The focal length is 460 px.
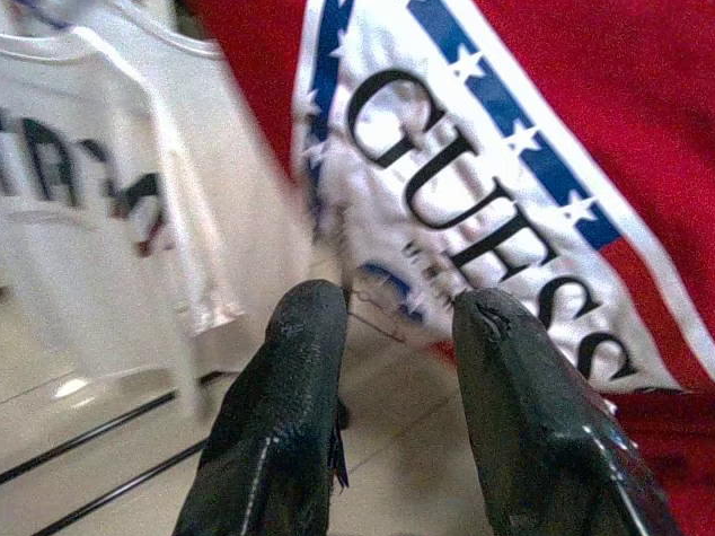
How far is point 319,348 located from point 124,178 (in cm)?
47.0

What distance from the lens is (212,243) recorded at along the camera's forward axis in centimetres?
48.8

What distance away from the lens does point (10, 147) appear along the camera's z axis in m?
0.47

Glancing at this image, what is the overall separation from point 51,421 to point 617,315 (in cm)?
97.3

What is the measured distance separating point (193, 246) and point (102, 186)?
4.63 inches

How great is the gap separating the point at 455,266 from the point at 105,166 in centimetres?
38.6

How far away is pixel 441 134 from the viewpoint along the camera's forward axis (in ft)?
0.83

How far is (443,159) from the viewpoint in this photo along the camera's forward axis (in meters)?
0.26

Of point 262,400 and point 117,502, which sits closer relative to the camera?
point 262,400

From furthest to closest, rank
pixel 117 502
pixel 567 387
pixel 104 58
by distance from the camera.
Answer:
pixel 117 502
pixel 104 58
pixel 567 387

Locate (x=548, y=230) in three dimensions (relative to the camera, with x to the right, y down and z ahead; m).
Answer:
(0.101, -0.020, 0.240)

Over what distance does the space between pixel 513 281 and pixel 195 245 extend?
345 mm

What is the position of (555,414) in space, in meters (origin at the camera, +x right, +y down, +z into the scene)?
(0.026, 0.020, 0.061)

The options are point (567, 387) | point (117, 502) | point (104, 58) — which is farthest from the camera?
point (117, 502)

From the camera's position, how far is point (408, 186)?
0.28 meters

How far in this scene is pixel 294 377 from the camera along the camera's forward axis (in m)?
0.07

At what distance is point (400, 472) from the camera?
2.833ft

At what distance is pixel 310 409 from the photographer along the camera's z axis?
2.52 inches

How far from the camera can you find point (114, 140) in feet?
1.46

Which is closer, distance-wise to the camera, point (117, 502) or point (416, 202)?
point (416, 202)

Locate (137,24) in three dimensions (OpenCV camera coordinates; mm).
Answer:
(-223, -247, 462)

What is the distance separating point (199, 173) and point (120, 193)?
0.09 m
